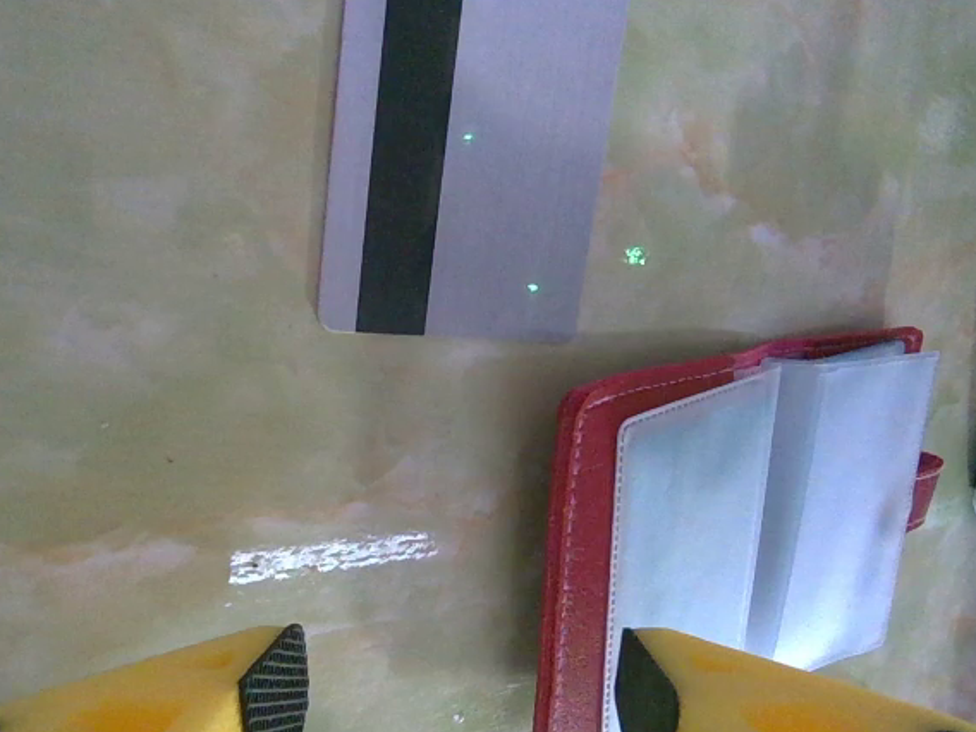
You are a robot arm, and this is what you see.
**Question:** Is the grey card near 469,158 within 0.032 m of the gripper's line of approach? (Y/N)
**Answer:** N

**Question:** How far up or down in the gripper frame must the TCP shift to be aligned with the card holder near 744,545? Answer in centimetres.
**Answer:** For the arm to point straight at the card holder near 744,545, its up/down shift in the gripper's frame is 3.8 cm down.

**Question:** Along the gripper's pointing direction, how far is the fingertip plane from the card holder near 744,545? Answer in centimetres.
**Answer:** Moving straight along its axis, the tool tip reaches the level of the card holder near 744,545 after 6.0 cm.

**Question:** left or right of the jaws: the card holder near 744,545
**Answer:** Relative to the gripper, the card holder near 744,545 is on the right.

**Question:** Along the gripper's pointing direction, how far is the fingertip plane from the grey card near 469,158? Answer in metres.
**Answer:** Along where the gripper points, the separation between its tips and the grey card near 469,158 is 0.047 m.

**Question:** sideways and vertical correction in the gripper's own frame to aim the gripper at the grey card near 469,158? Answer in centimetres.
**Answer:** Aligning the claw with the grey card near 469,158 in gripper coordinates takes 0.1 cm right and 5.4 cm up.

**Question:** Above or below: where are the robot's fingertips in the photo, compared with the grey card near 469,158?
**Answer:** The robot's fingertips appear below the grey card near 469,158 in the photo.

